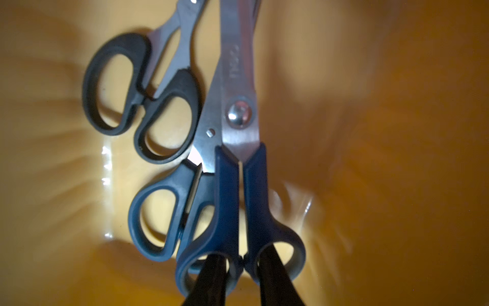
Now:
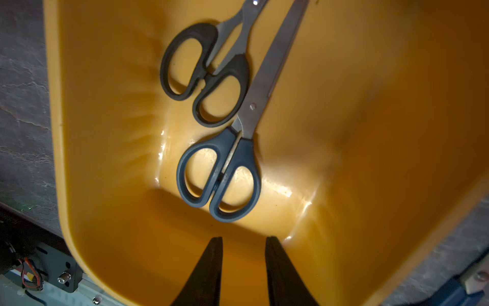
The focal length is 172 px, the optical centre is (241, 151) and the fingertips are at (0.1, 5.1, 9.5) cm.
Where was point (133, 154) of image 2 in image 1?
[67, 210]
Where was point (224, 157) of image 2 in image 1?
[184, 198]
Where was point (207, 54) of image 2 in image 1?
[141, 73]
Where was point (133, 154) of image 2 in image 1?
[67, 209]
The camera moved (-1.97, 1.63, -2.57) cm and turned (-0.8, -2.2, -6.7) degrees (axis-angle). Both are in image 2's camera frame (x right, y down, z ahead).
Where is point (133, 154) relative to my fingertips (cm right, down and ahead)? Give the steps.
Match in image 1: (67, 210)
Lens distortion: small
Corrected for the turn = (67, 210) rotated by (0.8, 2.2, 6.7) degrees = (75, 186)
Disparity in x = 75 - 133 = -58 px
Pixels from centre = 75 - 241 = -166 px
Depth = (focal length × move right - pixels from centre × move ahead) / disparity = (172 × (-1.97) - (-166) × (-2.57)) / (-58) = (-338.84 - 426.62) / (-58) = -765.46 / (-58) = 13.2 cm
Right of the camera = (x - centre x) × depth / focal length = (133 - 241) × 13.2 / 172 = -8.3 cm
Down from the camera = (y - centre y) × depth / focal length = (154 - 151) × 13.2 / 172 = 0.2 cm
Offset = (right, down, depth) - fingertips = (-8.3, 0.2, 13.2) - (0.1, 5.1, 9.5) = (-8.4, -4.9, 3.7) cm
If I closed now, would that point be between the fingertips? no
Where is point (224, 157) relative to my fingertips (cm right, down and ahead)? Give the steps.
Match in image 1: (184, 198)
Lens distortion: small
Corrected for the turn = (184, 198) rotated by (0.8, 2.2, 6.7) degrees = (187, 188)
Disparity in x = 187 - 224 = -37 px
Pixels from centre = 187 - 241 = -54 px
Depth = (focal length × move right - pixels from centre × move ahead) / disparity = (172 × (-1.97) - (-54) × (-2.57)) / (-37) = (-338.84 - 138.78) / (-37) = -477.62 / (-37) = 12.9 cm
Right of the camera = (x - centre x) × depth / focal length = (224 - 241) × 12.9 / 172 = -1.3 cm
Down from the camera = (y - centre y) × depth / focal length = (157 - 151) × 12.9 / 172 = 0.5 cm
Offset = (right, down, depth) - fingertips = (-1.3, 0.5, 12.9) - (0.1, 5.1, 9.5) = (-1.4, -4.6, 3.4) cm
If I closed now, would that point be between the fingertips? no
